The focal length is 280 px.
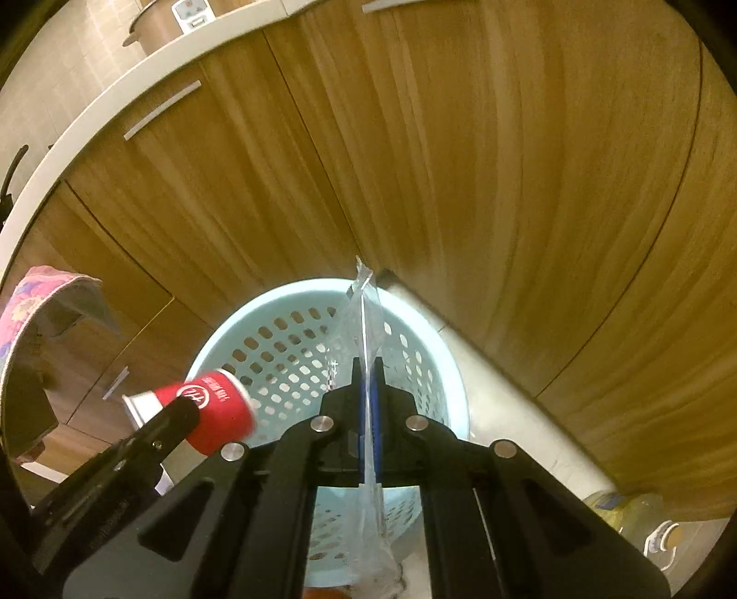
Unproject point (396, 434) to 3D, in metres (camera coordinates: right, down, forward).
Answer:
(0.009, 0.041, 0.080)

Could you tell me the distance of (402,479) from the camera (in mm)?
67

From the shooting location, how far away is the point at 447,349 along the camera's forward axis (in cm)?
19.5

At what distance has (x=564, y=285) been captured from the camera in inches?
10.70

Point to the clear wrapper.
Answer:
(364, 331)

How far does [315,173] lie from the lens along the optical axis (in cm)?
51.2

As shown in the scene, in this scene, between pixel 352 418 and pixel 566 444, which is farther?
pixel 566 444

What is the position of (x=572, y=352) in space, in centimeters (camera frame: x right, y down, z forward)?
(28.9, 7.5, 31.9)

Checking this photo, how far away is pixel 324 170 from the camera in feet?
1.71

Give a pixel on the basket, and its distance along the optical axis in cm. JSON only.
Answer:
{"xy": [276, 350], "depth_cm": 31.7}

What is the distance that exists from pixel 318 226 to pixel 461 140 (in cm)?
39.1

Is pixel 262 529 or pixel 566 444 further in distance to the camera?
pixel 566 444

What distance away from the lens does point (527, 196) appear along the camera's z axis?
0.802 ft

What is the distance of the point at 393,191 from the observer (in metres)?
0.48

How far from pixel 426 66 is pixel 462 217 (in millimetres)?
212

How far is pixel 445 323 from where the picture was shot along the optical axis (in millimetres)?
739

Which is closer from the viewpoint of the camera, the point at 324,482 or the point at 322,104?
the point at 324,482

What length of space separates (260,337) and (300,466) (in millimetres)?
256

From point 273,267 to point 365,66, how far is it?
1.439ft
